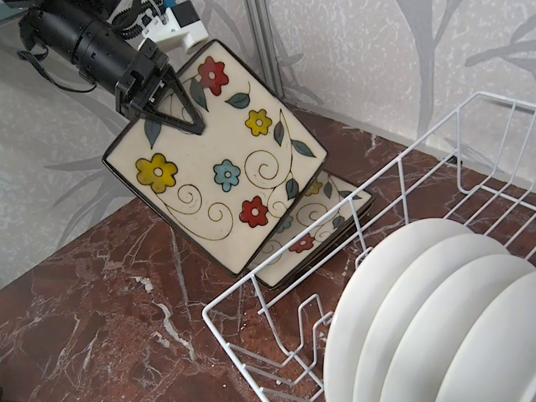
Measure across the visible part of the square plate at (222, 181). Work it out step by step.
Actual size ≈ 21.3 cm
Opposite edges: (165, 219), (278, 99)
Apparent size = √((278 - 165)² + (219 - 99)²) = 165 px
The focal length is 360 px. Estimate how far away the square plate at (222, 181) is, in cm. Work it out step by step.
Distance from the camera = focal length × actual size / apparent size = 360 × 21.3 / 165 = 46.5 cm
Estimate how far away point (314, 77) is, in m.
0.778
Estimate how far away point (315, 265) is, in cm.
51.3
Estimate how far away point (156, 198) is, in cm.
44.3
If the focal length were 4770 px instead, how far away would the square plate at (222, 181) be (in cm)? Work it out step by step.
Distance from the camera = focal length × actual size / apparent size = 4770 × 21.3 / 165 = 615.8 cm
